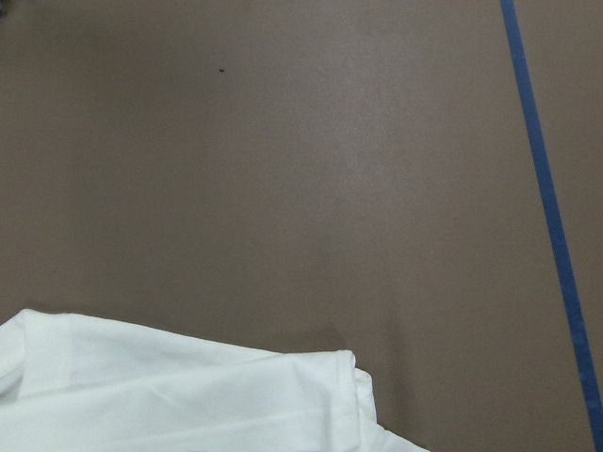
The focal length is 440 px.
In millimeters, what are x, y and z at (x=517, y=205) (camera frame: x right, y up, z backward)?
(143, 13, -290)

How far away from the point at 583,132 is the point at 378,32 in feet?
0.53

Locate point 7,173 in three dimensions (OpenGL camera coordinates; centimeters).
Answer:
(-20.0, 3.4, -29.4)

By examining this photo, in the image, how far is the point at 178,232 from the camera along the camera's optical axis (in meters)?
0.28

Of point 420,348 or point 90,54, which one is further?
point 90,54

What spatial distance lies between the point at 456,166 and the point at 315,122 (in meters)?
0.10

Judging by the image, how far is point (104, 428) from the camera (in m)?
0.25

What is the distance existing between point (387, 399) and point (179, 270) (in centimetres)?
15.1

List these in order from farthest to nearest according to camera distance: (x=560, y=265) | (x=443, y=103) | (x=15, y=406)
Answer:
1. (x=443, y=103)
2. (x=560, y=265)
3. (x=15, y=406)

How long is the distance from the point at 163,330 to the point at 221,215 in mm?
81

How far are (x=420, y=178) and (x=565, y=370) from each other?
148 mm

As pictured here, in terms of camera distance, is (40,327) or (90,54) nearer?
(40,327)

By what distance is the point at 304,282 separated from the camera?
27.7 centimetres

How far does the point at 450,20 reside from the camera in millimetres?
325

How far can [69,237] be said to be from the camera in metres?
0.28

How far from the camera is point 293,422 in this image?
0.25 m

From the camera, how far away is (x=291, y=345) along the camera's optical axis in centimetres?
26.8

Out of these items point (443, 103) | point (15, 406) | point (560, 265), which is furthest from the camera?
point (443, 103)

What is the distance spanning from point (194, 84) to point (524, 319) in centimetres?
27.1

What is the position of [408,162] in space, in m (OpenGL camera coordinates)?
(0.072, 0.043, -0.298)

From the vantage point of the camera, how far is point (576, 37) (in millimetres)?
322

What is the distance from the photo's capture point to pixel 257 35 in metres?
0.32
